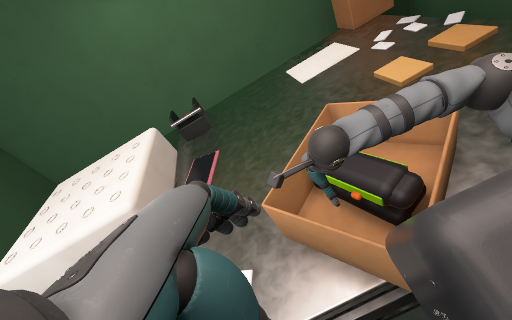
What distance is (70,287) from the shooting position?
6.9 cm

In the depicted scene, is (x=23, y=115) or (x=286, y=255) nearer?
(x=286, y=255)

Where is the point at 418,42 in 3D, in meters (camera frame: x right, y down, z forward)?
(0.994, -0.718, 1.399)

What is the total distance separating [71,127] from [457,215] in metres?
3.303

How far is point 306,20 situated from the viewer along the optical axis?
2521 mm

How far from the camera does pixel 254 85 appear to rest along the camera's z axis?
2.154m

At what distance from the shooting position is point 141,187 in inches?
45.53

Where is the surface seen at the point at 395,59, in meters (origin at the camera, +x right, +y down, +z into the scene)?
(0.807, -0.581, 1.323)

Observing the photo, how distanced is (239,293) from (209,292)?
0.014m

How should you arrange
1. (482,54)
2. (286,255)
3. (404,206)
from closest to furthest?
(404,206) < (286,255) < (482,54)

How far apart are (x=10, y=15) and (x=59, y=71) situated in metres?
0.500

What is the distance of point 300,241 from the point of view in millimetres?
813

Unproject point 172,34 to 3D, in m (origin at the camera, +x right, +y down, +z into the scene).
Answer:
(-0.842, -1.266, 2.308)

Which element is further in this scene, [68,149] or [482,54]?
[68,149]

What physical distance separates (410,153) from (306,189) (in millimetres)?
417

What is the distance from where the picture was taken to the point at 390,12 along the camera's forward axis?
8.793ft

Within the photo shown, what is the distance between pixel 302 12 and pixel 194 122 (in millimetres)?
1740

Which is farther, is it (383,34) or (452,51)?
(383,34)

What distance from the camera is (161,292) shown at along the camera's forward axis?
0.241ft

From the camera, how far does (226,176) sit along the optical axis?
1.344m

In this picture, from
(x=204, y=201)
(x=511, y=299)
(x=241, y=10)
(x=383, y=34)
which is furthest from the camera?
(x=241, y=10)

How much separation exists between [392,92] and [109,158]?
1828 millimetres

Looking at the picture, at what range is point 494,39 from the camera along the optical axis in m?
1.116
